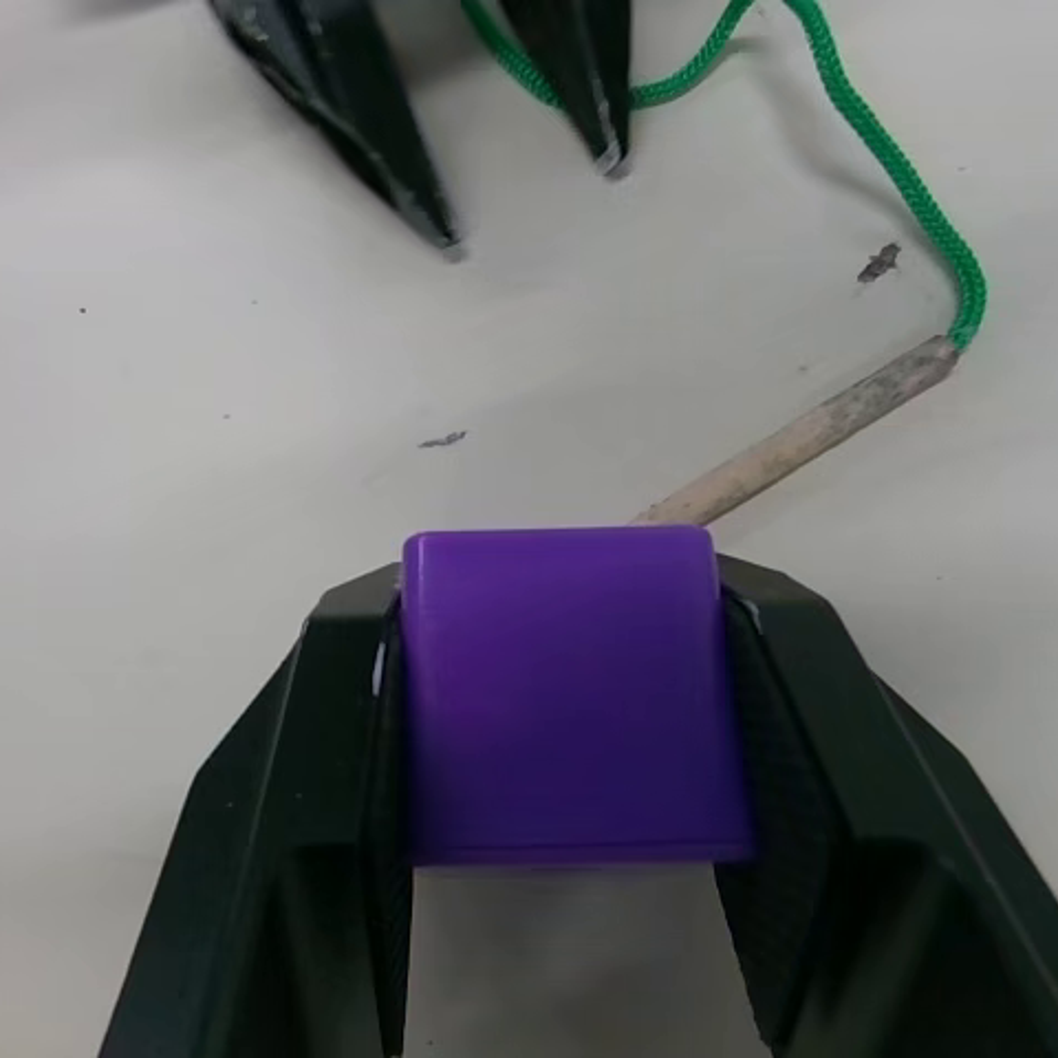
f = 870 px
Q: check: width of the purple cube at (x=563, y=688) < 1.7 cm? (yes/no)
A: no
